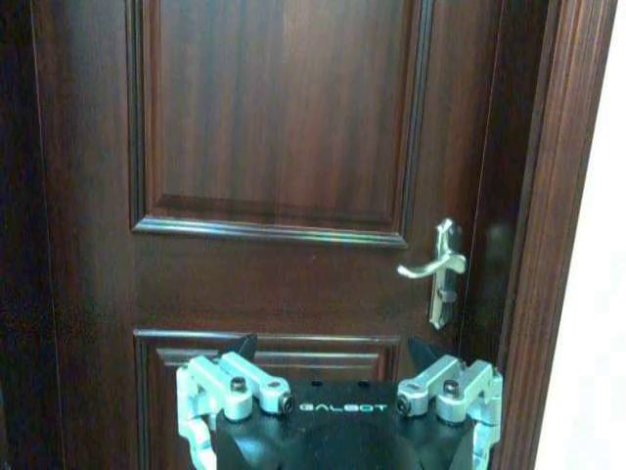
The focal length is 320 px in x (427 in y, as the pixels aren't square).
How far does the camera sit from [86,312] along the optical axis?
0.48m

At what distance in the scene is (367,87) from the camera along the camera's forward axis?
0.48m

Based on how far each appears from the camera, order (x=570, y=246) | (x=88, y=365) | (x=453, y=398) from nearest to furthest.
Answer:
1. (x=453, y=398)
2. (x=570, y=246)
3. (x=88, y=365)

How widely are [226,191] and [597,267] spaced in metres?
0.56

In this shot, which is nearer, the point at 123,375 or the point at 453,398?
the point at 453,398

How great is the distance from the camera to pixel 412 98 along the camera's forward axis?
49.2cm

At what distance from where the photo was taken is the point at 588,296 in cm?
47.2

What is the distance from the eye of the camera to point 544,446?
0.50 m

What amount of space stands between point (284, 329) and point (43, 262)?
35.4 centimetres

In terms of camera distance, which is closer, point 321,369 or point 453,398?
point 453,398

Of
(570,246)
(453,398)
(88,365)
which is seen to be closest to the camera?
(453,398)

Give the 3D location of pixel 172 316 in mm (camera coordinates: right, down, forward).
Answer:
(-227, 93, 500)

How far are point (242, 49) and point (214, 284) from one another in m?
0.27

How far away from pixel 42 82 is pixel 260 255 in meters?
0.34

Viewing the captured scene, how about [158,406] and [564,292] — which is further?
[158,406]

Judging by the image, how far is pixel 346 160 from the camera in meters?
0.50

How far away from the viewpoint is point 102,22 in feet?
1.42

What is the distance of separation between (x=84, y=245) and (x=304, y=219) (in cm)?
32.9

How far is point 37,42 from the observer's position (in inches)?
16.63

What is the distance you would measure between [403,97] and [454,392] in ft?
1.43

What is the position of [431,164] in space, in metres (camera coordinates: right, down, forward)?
(0.186, -0.088, 0.510)

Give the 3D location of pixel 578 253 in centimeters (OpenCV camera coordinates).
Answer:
(38.5, 1.7, 46.1)

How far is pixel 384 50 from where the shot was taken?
0.48 m
